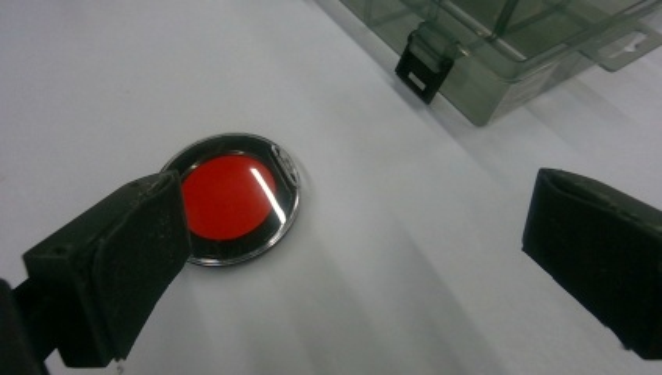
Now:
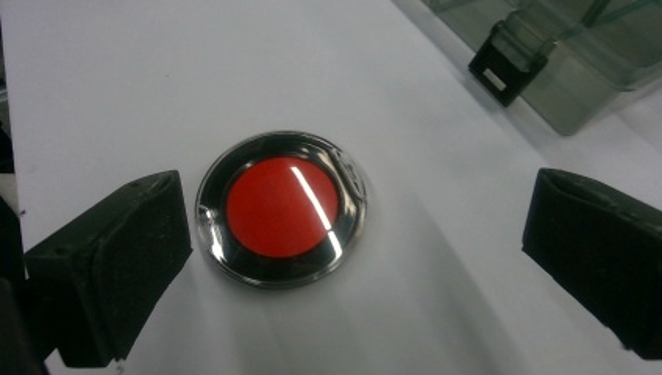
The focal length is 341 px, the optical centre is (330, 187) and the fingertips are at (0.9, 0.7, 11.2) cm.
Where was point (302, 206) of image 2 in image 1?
[245, 196]
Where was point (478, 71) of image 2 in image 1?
[403, 74]
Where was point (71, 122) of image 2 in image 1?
[38, 137]
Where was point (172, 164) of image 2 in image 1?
[130, 169]
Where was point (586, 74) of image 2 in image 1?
[484, 71]
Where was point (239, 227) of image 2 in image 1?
[190, 217]
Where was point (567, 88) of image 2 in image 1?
[481, 85]
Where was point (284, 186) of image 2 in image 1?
[230, 180]
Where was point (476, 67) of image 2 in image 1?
[402, 72]
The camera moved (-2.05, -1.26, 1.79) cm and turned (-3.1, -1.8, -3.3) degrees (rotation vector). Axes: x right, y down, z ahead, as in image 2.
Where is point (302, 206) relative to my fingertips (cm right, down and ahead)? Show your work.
In image 1: (245, 196)
Lens distortion: small
With the camera's turn undone = (245, 196) rotated by (3.1, 1.8, 3.3) degrees = (256, 173)
Shift in x = 256 - 302 = -46 px
Pixels from centre = 256 - 330 = -74 px
Depth = (focal length × move right - pixels from centre × move ahead) / shift = (341 × (-2.05) - (-74) × 1.79) / (-46) = (-699.05 - (-132.46)) / (-46) = -566.59 / (-46) = 12.3 cm
Right of the camera = (x - centre x) × depth / focal length = (302 - 330) × 12.3 / 341 = -1.0 cm
Down from the camera = (y - centre y) × depth / focal length = (206 - 187) × 12.3 / 341 = 0.7 cm
From the fingertips = (right, down, depth) - fingertips = (-1.0, 0.7, 12.3) - (0.9, 0.7, 11.2) = (-1.9, 0.0, 1.1) cm
Between the fingers? maybe
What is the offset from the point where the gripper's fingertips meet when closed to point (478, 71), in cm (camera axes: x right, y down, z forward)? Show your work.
In image 1: (403, 74)
Lens distortion: small
With the camera's turn undone = (403, 74) rotated by (3.1, 1.8, 3.3) degrees = (423, 57)
Shift in x = 423 - 478 = -55 px
Pixels from centre = 423 - 330 = 93 px
Depth = (focal length × move right - pixels from centre × move ahead) / shift = (341 × (-2.05) - 93 × 1.79) / (-55) = (-699.05 - 166.47) / (-55) = -865.52 / (-55) = 15.7 cm
Right of the camera = (x - centre x) × depth / focal length = (478 - 330) × 15.7 / 341 = 6.8 cm
Down from the camera = (y - centre y) × depth / focal length = (71 - 187) × 15.7 / 341 = -5.3 cm
From the fingertips = (right, down, depth) - fingertips = (6.8, -5.3, 15.7) - (0.9, 0.7, 11.2) = (5.9, -6.0, 4.5) cm
Between the fingers? no
